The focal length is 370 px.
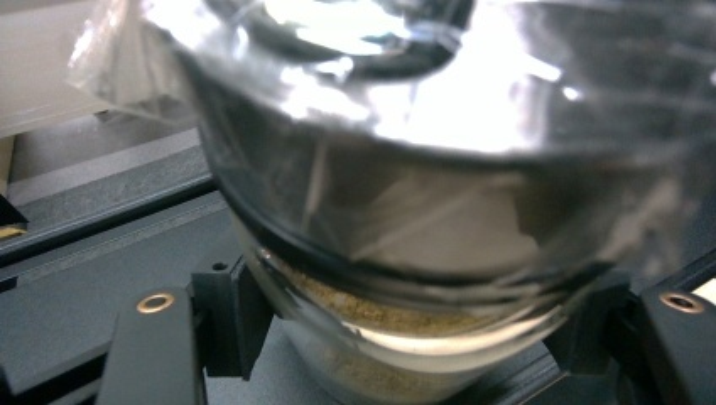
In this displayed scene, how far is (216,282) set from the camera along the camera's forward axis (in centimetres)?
7.3

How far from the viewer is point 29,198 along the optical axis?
1.634m

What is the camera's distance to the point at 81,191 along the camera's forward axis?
165.6 centimetres

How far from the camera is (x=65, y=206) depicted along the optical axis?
1.607m

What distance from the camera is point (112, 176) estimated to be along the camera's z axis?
1.712 meters

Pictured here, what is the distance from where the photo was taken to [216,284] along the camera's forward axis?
0.240 ft
